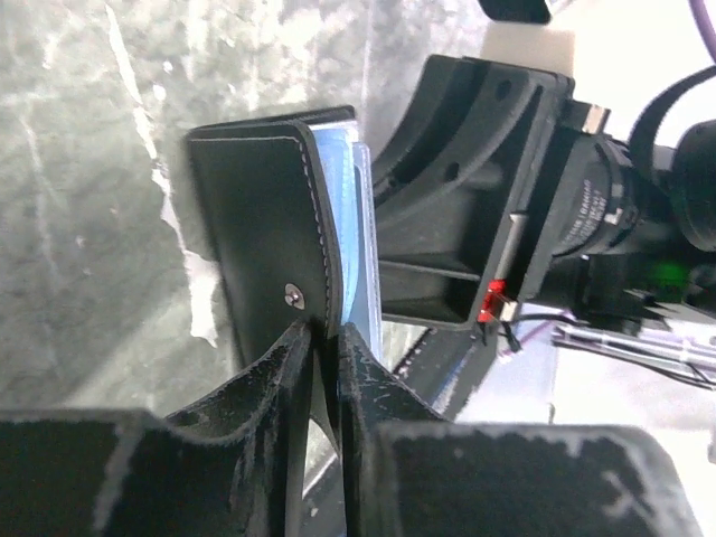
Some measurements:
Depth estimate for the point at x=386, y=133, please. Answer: Somewhere near 26.7 cm.
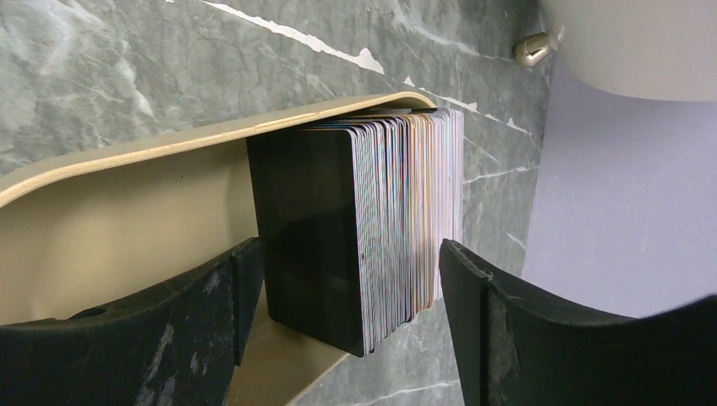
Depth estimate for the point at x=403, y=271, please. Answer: Somewhere near 14.9 cm.
